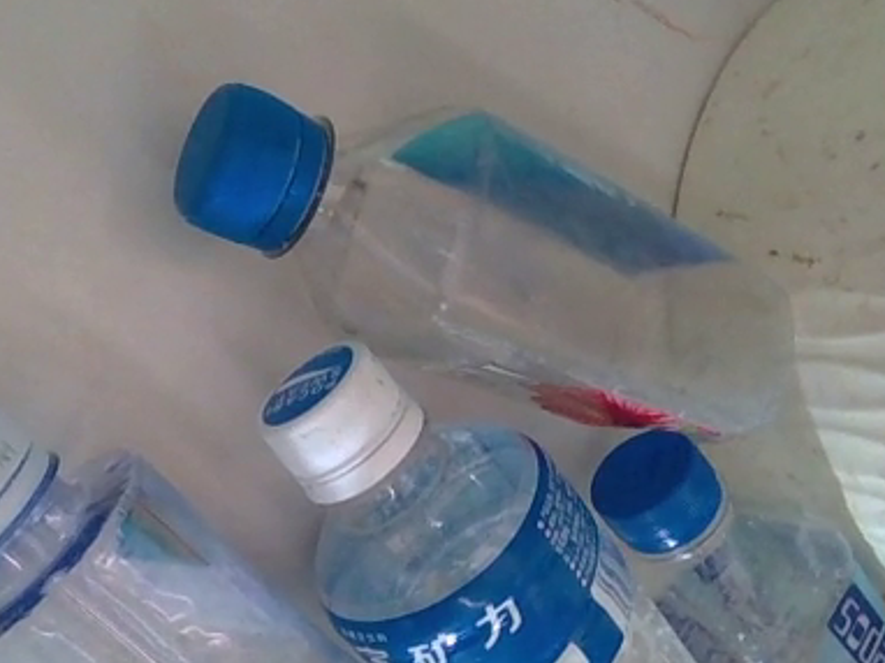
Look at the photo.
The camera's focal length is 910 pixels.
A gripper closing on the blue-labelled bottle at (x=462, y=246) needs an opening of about 54 mm.
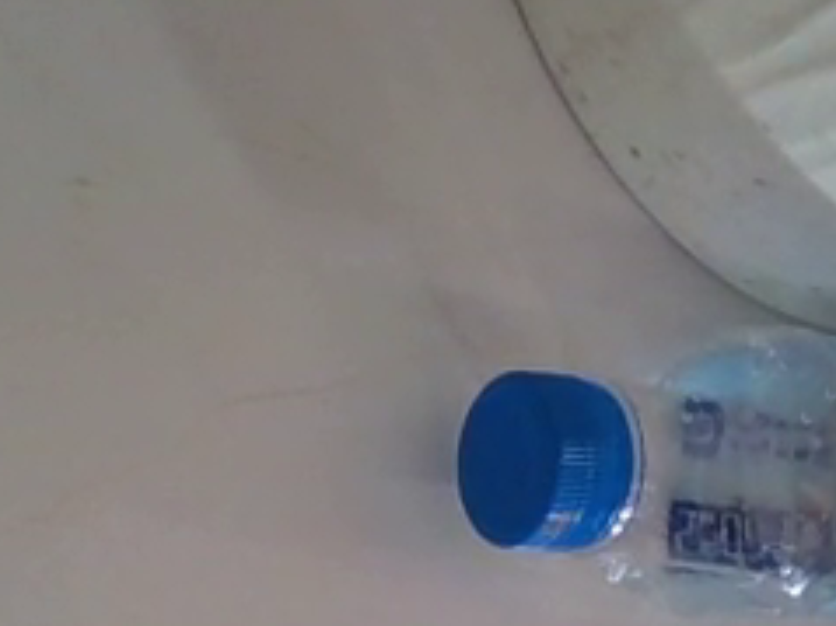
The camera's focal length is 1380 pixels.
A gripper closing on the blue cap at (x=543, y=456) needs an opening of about 32 mm.
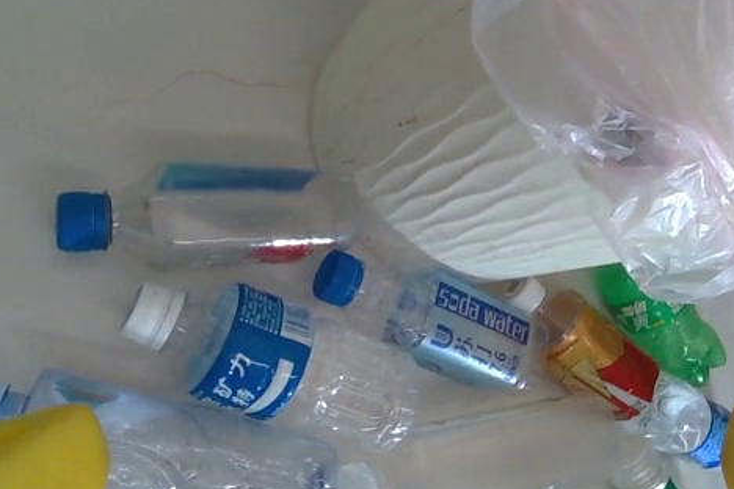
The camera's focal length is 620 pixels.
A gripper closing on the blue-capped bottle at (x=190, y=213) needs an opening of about 55 mm.
